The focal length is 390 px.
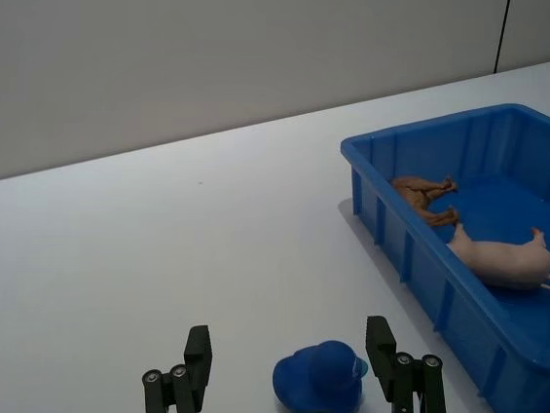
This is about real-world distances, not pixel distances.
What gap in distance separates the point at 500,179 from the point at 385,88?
0.28m

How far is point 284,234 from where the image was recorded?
356 millimetres

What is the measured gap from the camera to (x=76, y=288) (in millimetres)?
319

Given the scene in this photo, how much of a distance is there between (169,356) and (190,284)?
2.57 inches

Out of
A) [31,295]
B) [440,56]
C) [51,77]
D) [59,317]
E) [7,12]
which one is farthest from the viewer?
[440,56]

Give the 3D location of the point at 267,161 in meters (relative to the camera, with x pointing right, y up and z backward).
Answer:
(-0.010, 0.056, -0.472)

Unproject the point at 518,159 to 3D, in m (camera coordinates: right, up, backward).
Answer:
(0.231, 0.045, -0.365)

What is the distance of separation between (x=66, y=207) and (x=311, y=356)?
0.34 metres

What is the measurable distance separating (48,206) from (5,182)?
115mm

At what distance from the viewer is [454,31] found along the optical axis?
0.59 meters

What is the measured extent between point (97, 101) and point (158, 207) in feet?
0.69

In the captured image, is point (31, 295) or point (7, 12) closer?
point (31, 295)

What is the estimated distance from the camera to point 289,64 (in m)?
0.56

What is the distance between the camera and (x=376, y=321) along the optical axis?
6.86 inches

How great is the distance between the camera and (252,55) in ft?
1.75

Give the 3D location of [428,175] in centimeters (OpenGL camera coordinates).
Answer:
(14.9, 3.0, -37.4)

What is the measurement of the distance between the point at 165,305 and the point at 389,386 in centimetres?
19.5

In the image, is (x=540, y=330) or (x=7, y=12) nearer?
(x=540, y=330)

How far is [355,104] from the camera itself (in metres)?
0.59

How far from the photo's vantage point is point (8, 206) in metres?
0.44

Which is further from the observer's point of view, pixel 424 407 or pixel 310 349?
pixel 310 349

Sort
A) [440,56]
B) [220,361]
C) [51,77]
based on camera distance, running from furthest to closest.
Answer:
[440,56] > [51,77] > [220,361]

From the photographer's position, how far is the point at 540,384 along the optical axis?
0.18 m
